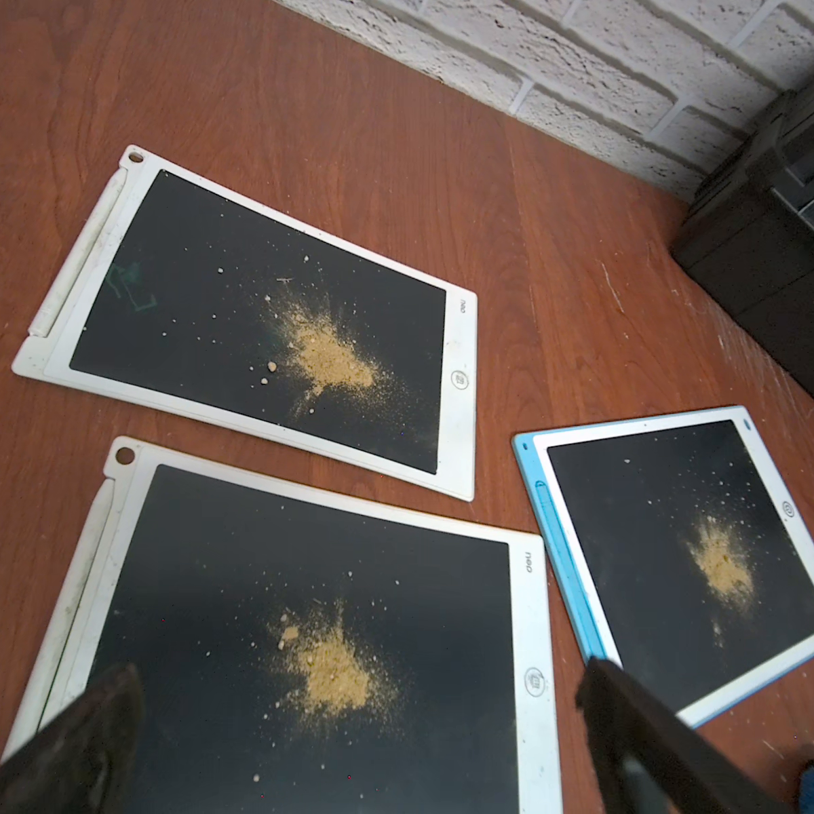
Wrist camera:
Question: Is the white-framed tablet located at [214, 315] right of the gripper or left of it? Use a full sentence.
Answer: The side of the gripper that the white-framed tablet located at [214, 315] is on is the left.

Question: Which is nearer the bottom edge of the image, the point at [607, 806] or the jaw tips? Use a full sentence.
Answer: The point at [607, 806] is nearer the bottom of the image than the jaw tips.

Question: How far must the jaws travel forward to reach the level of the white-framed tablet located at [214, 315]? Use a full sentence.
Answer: The forward distance from the fingertips along the gripper's pointing direction to the white-framed tablet located at [214, 315] is 7.8 inches.

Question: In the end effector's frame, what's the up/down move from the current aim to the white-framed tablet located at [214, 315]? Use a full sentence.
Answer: To line the gripper up with the white-framed tablet located at [214, 315] in its own frame, it must move 0.8 inches up.

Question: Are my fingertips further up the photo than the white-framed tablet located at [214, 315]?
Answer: No.

